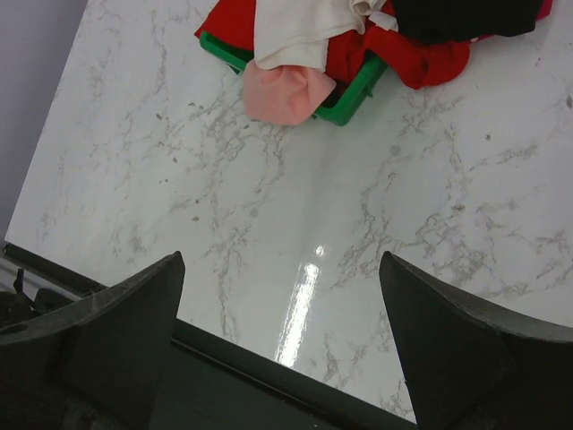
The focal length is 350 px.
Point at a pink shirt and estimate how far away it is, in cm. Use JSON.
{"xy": [286, 89], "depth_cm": 38.6}
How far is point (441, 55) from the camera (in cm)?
37.1
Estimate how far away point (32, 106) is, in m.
0.700
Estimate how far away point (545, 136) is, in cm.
35.6
